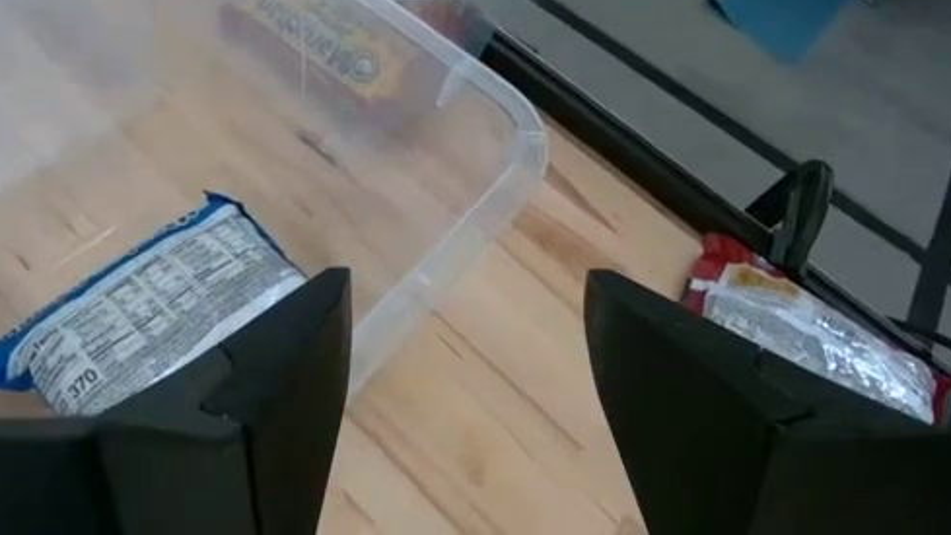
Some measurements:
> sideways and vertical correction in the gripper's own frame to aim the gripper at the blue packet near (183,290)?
To line the gripper up with the blue packet near (183,290) in its own frame, it should move 99 millimeters left and 68 millimeters down.
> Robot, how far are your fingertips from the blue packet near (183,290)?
Straight-line range from the fingertips to the blue packet near (183,290): 172 millimeters.
